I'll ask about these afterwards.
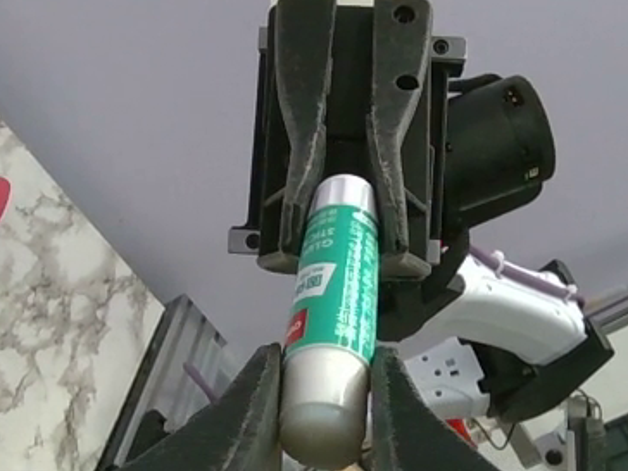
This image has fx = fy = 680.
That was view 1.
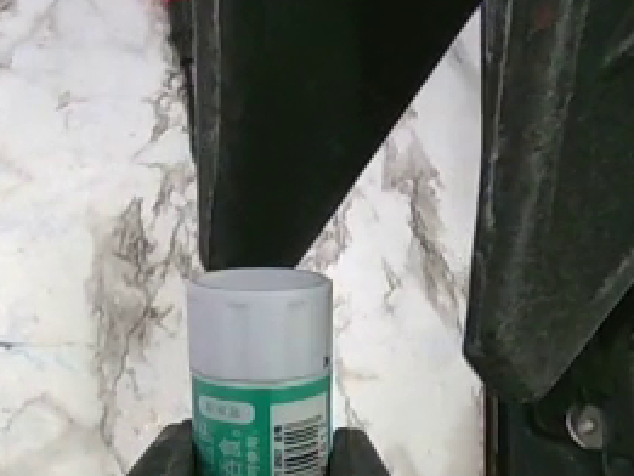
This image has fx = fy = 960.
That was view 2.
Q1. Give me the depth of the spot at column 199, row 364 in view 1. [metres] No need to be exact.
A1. 0.84m

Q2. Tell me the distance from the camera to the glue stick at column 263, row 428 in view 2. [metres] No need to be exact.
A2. 0.12m

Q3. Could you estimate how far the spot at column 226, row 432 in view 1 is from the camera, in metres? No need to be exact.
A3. 0.09m

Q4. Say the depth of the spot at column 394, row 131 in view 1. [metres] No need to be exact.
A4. 0.21m

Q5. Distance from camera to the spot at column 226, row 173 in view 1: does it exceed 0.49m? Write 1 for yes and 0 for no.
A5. 1

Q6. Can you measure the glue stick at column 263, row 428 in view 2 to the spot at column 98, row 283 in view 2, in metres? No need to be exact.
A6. 0.35m

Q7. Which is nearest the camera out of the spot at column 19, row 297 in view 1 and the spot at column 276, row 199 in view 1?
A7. the spot at column 276, row 199 in view 1

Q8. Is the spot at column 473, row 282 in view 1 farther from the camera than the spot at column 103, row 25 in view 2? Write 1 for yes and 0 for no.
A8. 0

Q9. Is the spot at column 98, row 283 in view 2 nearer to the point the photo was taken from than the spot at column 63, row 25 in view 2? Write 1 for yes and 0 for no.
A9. 1

